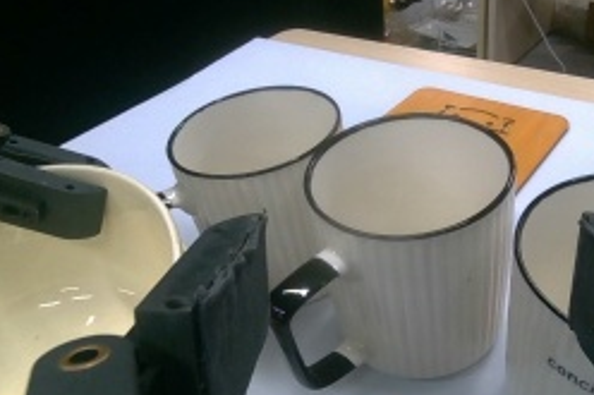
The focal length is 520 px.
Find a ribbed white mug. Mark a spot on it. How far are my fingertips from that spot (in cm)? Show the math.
Where the fingertips would meet: at (414, 251), depth ≈ 11.2 cm
Ribbed white mug: at (410, 175), depth ≈ 26.0 cm
Forward = object depth - fingertip depth = 26.0 - 11.2 = 14.8 cm
Right of the fingertips ≈ 1.0 cm
Down from the fingertips ≈ -2.7 cm
Total distance = sqrt(forward^2 + right^2 + down^2) = sqrt(14.8^2 + 1.0^2 + (-2.7)^2) = 15.1 cm
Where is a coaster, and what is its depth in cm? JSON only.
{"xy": [530, 130], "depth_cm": 39.8}
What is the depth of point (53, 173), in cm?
18.9
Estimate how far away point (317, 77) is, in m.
0.525
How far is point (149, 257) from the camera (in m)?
0.209
